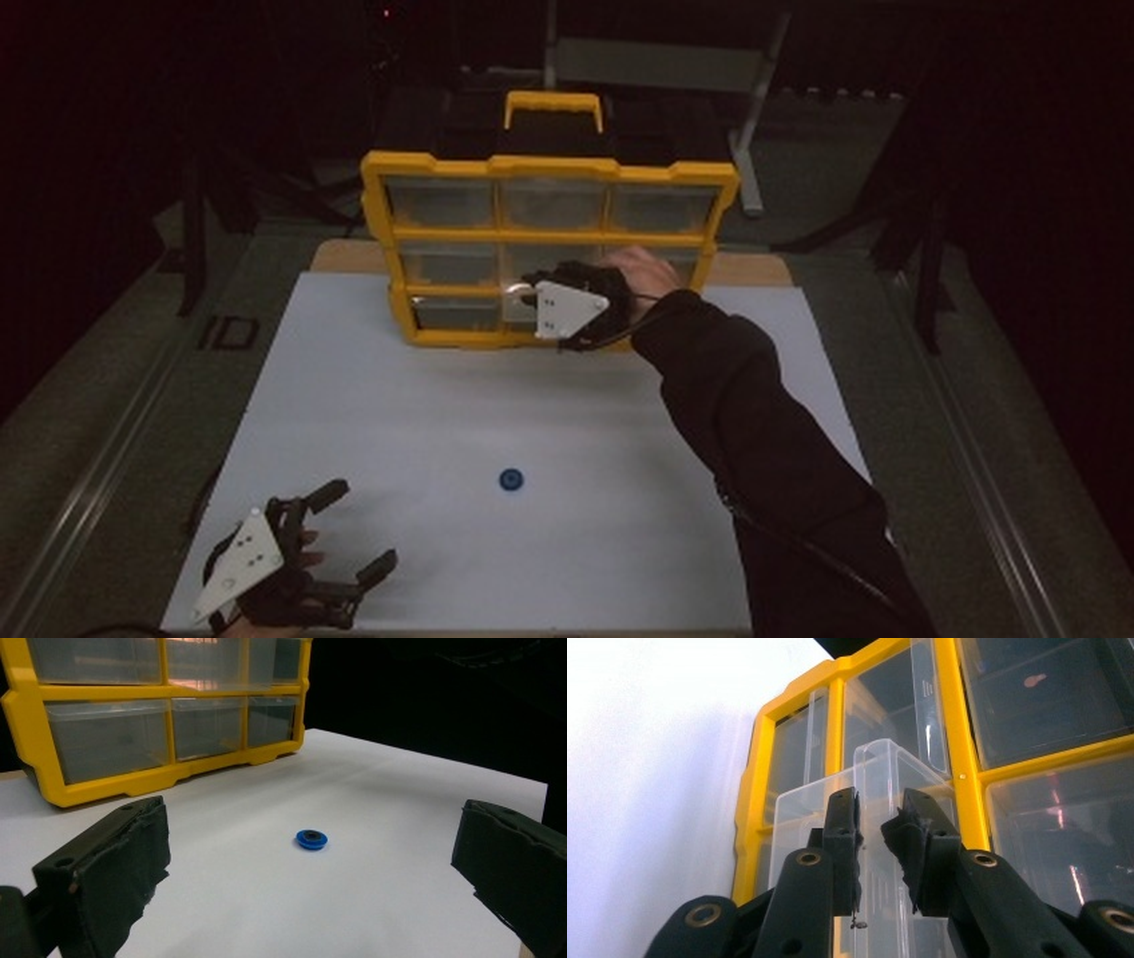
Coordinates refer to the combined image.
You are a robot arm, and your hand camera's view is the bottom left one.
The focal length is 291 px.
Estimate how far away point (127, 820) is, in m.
0.075
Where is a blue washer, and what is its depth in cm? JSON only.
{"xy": [310, 838], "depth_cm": 26.8}
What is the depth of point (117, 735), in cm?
30.8
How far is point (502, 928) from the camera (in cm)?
20.1
